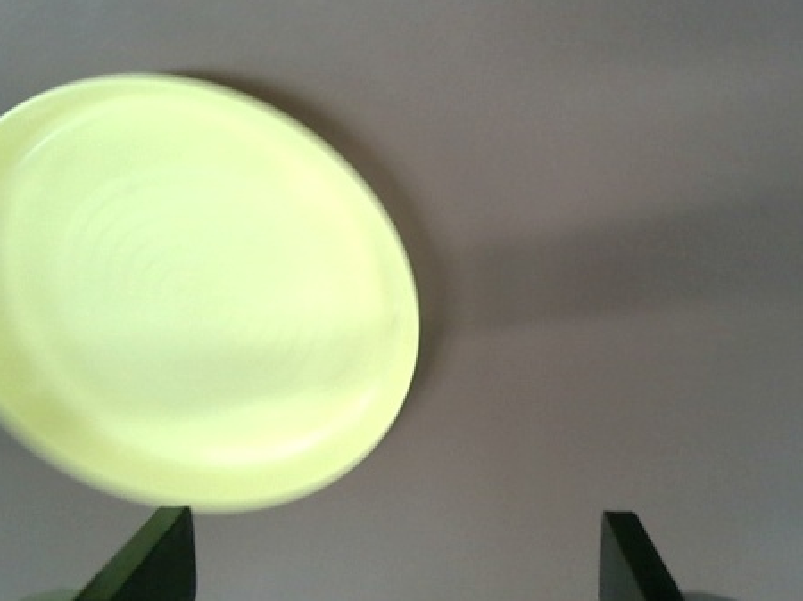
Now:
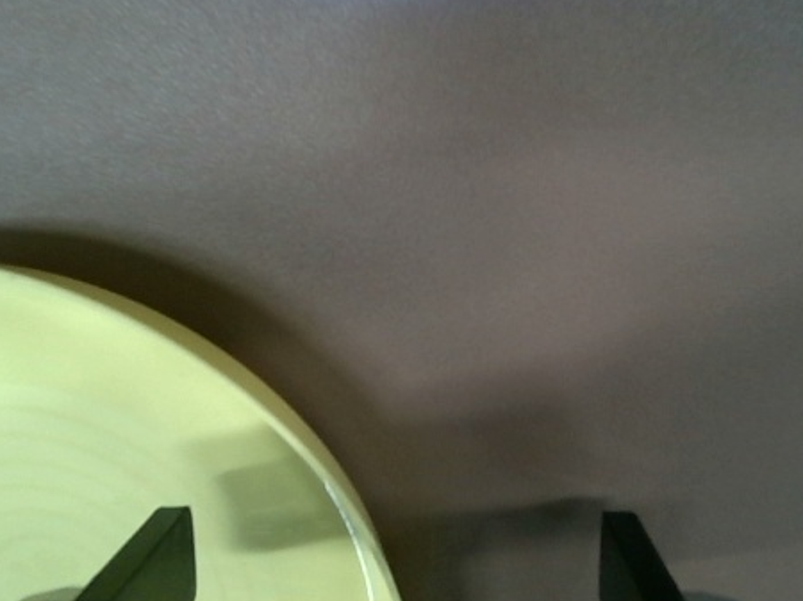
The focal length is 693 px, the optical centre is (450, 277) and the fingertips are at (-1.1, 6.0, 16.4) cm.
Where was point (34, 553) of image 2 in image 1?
[190, 279]
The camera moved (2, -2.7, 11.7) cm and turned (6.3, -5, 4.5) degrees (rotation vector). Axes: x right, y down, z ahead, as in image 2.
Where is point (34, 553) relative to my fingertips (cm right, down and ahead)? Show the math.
Same point in image 1: (190, 279)
Lens distortion: small
Without the rotation = (190, 279) rotated by (-6.3, 5, -4.5) degrees = (259, 372)
Disparity in x = 259 - 34 = 225 px
Pixels from centre = 259 - 450 = -191 px
Depth = (focal length · move right - pixels from centre · move ahead) / disparity = (693 · 2 - (-191) · 11.7) / 225 = (1386 - (-2234.7)) / 225 = 3620.7 / 225 = 16.1 cm
Right of the camera ≈ -9.8 cm
Down from the camera ≈ 6.5 cm
From the fingertips = (right, down, depth) - fingertips = (-9.8, 6.5, 16.1) - (-1.1, 6.0, 16.4) = (-8.7, 0.5, -0.3) cm
Would the fingertips close on that exact spot? no
